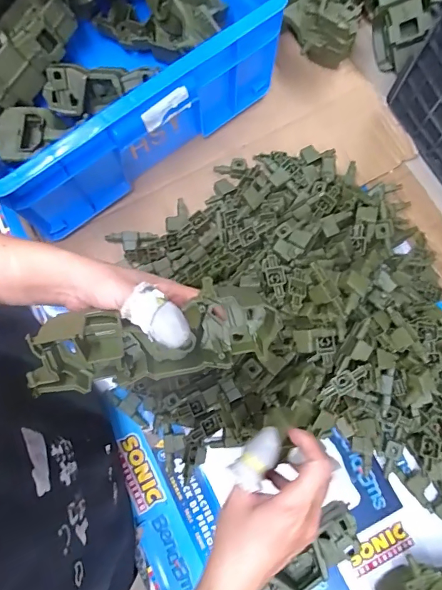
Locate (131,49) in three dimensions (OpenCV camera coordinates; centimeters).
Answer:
(-13.2, -35.9, 58.8)

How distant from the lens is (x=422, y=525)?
18.65 inches

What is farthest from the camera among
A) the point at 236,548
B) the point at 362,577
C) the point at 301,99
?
the point at 301,99

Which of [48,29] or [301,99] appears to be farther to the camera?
[301,99]

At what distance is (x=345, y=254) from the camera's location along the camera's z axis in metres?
0.47

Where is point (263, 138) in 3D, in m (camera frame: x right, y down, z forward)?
(0.062, -0.229, 0.586)

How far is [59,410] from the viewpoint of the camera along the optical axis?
31.9cm

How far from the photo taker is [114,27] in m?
0.58

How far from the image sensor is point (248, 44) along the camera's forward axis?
0.46 metres

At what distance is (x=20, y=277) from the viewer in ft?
1.02

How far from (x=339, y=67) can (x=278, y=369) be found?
0.47m

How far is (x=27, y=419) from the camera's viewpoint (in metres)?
0.27

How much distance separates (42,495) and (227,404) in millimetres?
241

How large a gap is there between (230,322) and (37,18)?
483mm

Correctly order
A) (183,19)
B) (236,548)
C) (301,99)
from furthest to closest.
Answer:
(301,99), (183,19), (236,548)

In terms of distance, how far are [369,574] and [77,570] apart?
1.198ft

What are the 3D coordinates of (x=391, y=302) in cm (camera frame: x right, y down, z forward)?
(18.9, 0.8, 44.5)

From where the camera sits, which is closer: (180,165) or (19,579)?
(19,579)

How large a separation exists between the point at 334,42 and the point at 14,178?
0.45 metres

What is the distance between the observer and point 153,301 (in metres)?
0.29

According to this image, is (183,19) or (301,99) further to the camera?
(301,99)

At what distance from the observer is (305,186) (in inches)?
20.65

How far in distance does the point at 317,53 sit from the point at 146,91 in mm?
289
